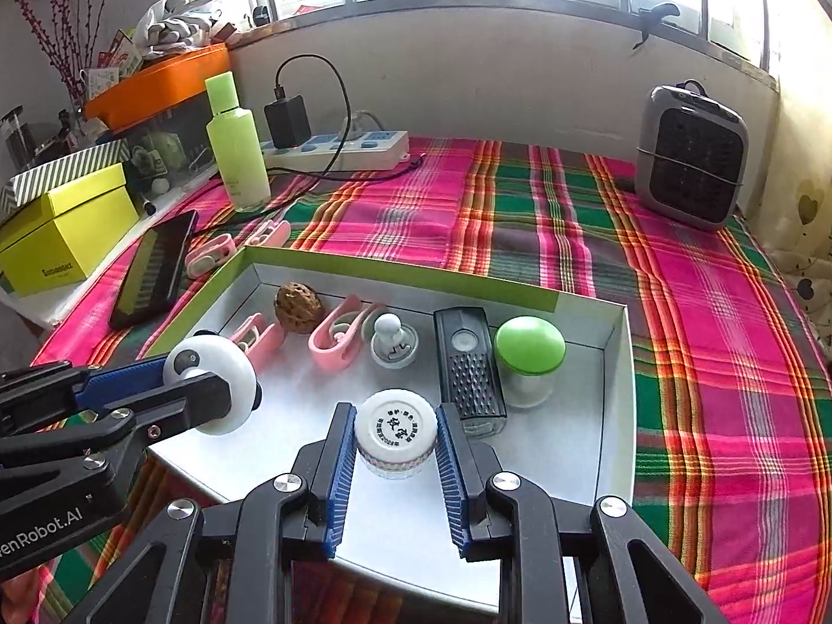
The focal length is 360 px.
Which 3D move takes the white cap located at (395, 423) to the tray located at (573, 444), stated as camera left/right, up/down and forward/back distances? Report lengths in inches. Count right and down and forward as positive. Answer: [+3.3, +1.0, +1.4]
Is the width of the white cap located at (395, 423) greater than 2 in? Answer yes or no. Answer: No.
